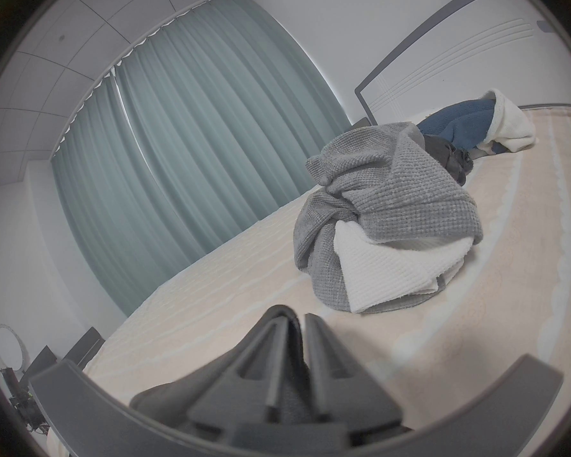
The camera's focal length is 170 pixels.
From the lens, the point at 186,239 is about 134 cm away.
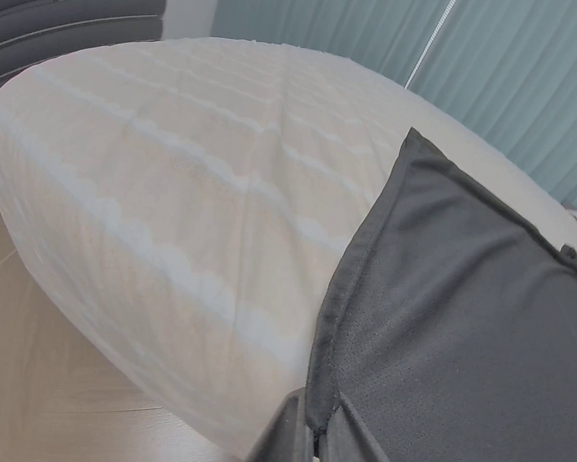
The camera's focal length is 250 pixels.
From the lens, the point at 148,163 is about 16 cm away.
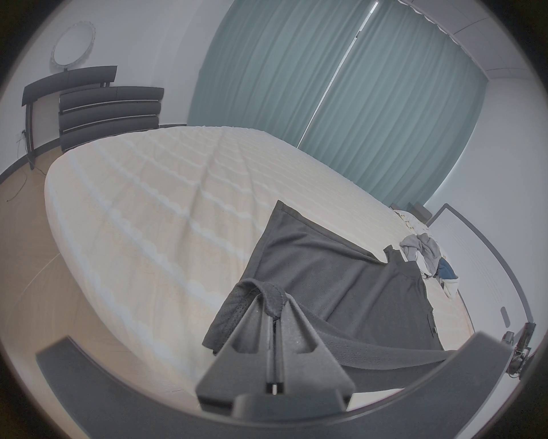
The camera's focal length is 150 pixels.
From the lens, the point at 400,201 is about 146 cm away.
